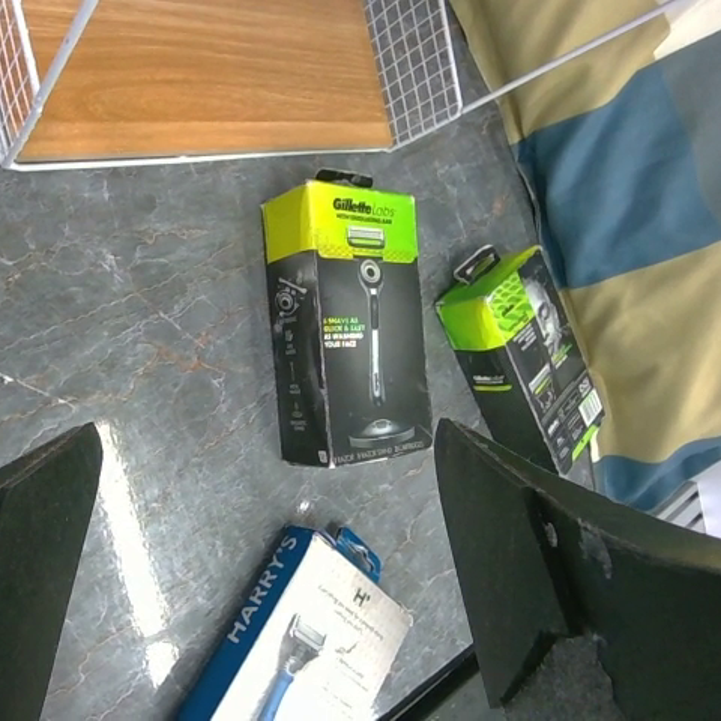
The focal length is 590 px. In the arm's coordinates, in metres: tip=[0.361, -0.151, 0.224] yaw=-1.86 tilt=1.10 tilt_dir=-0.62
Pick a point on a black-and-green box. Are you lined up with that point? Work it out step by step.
Black-and-green box: pixel (502, 316)
Where the gripper would land if lowered vertically: (64, 436)
Error right in the picture ~ 0.325 m
Error up in the picture ~ 0.095 m
Picture right, in the arm's axes = (cos(yaw), sin(yaw)) = (cos(-1.86), sin(-1.86)) = (-0.285, -0.958)
Picture up, in the arm's axes = (-sin(yaw), cos(yaw)) = (0.958, -0.285)
Move = error right * picture right + error up * picture up = 0.325 * (-0.285, -0.958) + 0.095 * (0.958, -0.285) = (-0.002, -0.338) m
Goal = tip + move = (0.361, -0.151) + (-0.002, -0.338) = (0.359, -0.489) m
Distance to move = sqrt((-0.002)**2 + (-0.338)**2) = 0.338 m
Lined up (within 0.02 m)? 0.338 >= 0.02, so no
